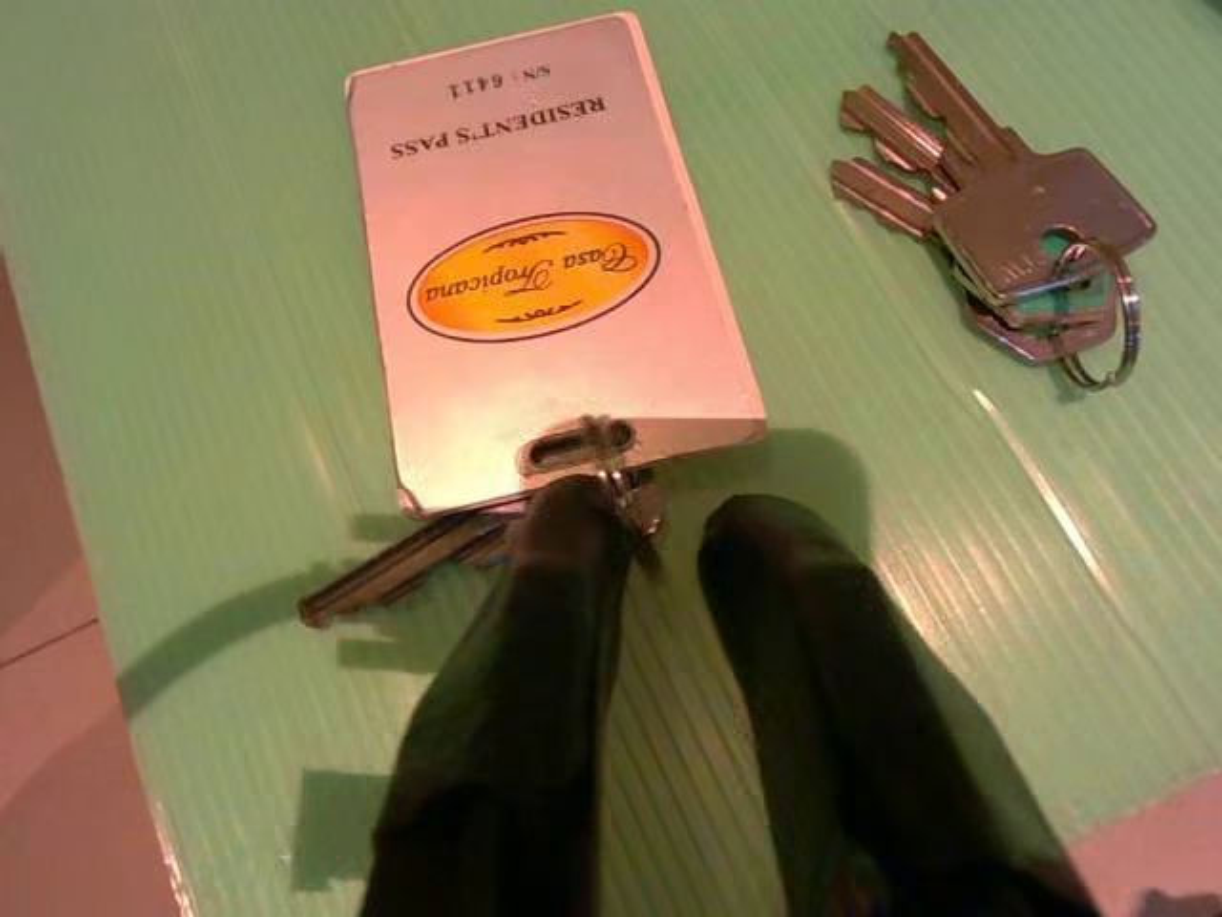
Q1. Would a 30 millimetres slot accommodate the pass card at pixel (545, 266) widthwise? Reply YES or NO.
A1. NO.

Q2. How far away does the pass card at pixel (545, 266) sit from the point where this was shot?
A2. Around 4.7 inches.

